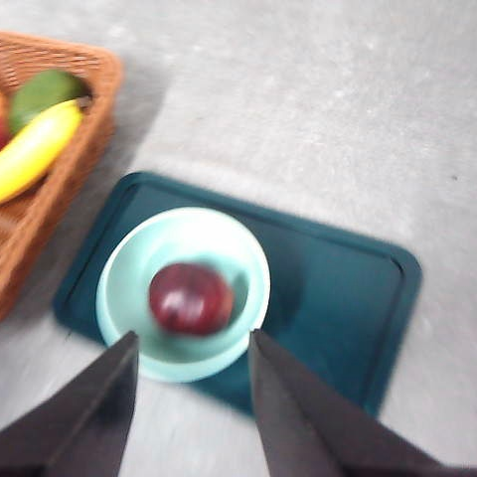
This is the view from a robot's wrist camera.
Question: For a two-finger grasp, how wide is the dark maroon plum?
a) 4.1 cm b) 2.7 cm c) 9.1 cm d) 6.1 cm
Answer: d

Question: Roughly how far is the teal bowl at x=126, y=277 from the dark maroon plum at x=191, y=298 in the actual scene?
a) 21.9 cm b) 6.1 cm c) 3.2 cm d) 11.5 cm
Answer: b

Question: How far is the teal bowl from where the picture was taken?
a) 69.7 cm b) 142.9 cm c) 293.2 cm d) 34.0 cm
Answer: d

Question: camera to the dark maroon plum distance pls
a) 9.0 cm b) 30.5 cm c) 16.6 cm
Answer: b

